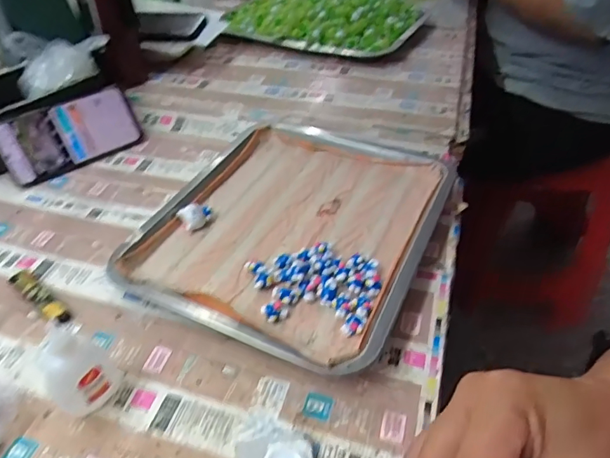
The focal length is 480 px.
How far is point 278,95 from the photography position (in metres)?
0.633

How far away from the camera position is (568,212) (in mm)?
1088

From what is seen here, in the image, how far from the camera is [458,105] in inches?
24.12

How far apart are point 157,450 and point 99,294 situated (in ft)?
0.544

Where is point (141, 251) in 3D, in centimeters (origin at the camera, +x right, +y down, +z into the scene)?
(-15.9, 2.2, 45.7)

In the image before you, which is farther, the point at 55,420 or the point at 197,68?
the point at 197,68

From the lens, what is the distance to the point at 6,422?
332 millimetres

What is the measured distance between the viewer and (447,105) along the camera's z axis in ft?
1.973

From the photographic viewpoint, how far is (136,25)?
0.627 meters

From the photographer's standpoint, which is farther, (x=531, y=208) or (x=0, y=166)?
(x=531, y=208)

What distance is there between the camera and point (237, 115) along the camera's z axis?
62.0cm

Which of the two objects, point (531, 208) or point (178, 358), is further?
point (531, 208)

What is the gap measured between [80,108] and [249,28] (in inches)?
12.89

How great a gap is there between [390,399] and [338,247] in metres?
0.161

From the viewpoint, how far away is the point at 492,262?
47.50 inches

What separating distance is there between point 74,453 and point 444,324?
0.299 m

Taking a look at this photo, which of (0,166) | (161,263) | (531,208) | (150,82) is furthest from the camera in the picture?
(531,208)

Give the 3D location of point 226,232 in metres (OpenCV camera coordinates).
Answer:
(-0.083, 0.003, 0.497)

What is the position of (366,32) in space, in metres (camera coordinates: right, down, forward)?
(0.088, -0.282, 0.696)

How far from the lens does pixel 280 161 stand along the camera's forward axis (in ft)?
1.887

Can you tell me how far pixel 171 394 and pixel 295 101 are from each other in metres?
0.399

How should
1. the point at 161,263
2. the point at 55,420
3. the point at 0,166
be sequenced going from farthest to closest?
the point at 0,166
the point at 161,263
the point at 55,420

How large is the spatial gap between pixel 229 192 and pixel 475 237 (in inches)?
30.28
